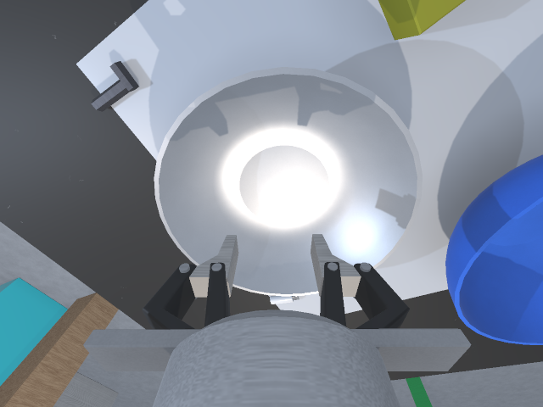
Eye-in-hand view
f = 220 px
How far am I from the spot at pixel [413, 144], measured at the fingertips? Roughly is fine. About 10 cm.
The hex key at [115, 88] sideways from the fingers: how far? Roughly is fine. Left by 11 cm.
Tell me whether the bowl at [288, 176] is left or right of the end effector. Right.
How far is the plug at [282, 299] laterally from where the fingertips are? Roughly is fine. Right by 1 cm.
What is the fingertip distance to the spot at pixel [176, 115]? Roughly is fine. About 12 cm.
Is the separation between the spot at pixel [445, 78] and the tool tip below 40 cm? Yes.
